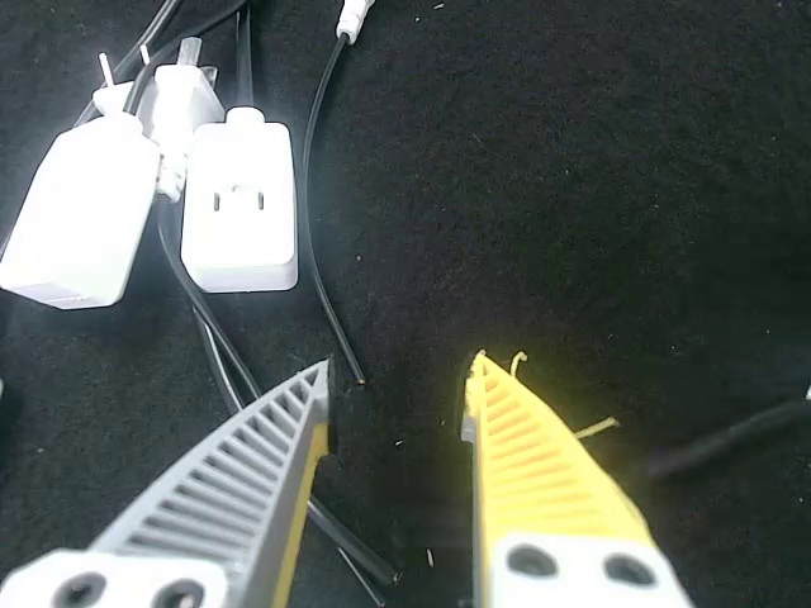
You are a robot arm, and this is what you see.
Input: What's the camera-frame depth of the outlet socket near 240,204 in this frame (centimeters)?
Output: 16.3 centimeters.
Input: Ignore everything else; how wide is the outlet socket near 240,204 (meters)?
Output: My estimate is 0.031 meters.
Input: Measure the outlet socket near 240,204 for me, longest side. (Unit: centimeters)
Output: Maybe 5.8 centimeters.
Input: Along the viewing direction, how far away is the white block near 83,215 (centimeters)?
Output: Its depth is about 15.3 centimeters.
